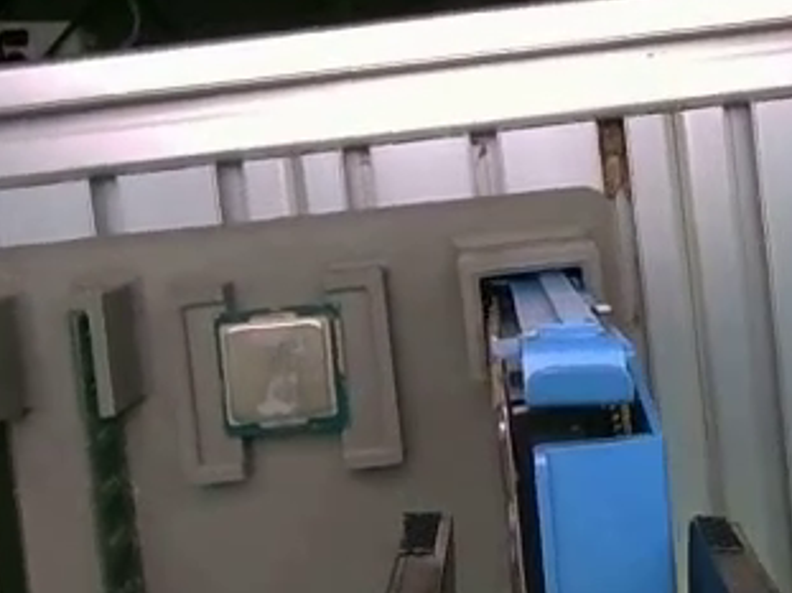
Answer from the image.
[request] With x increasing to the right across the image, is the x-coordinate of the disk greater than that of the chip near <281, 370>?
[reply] yes
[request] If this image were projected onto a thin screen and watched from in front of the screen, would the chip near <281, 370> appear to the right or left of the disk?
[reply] left
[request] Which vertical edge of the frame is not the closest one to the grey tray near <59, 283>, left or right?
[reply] right
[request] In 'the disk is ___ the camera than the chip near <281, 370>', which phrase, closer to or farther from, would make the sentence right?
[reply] closer to
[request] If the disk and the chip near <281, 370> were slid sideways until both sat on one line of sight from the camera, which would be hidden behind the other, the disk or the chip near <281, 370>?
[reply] the chip
